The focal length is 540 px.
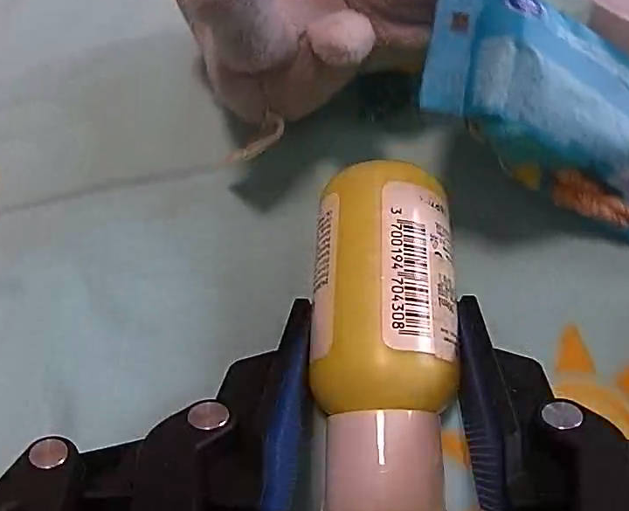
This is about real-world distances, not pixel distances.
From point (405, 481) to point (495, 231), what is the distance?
7.0 cm

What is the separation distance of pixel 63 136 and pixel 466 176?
125 millimetres

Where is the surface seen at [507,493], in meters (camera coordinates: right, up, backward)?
(0.026, -0.035, -0.068)

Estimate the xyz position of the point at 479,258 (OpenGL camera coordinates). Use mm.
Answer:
(41, -1, -129)

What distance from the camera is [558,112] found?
105mm

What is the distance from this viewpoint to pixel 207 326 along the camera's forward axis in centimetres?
12.5

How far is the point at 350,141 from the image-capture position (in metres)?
0.150

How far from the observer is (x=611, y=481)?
6.1 cm

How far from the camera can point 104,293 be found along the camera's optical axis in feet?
0.426

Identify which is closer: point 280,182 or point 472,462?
point 472,462

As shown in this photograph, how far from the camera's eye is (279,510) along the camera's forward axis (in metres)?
0.074

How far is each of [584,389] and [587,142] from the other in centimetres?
5.7

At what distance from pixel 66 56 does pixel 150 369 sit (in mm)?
127

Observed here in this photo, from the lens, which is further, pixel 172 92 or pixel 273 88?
pixel 172 92

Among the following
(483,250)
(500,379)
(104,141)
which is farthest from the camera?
(104,141)

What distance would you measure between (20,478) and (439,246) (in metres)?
0.091

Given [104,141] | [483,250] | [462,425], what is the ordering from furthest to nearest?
[104,141]
[483,250]
[462,425]

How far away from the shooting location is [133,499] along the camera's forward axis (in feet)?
0.214

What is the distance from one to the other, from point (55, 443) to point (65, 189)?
0.092 m

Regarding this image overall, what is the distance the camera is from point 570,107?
0.105m

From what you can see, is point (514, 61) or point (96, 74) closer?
point (514, 61)

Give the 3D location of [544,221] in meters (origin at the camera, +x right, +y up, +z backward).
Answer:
(0.060, 0.008, -0.132)

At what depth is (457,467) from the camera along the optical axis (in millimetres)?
106
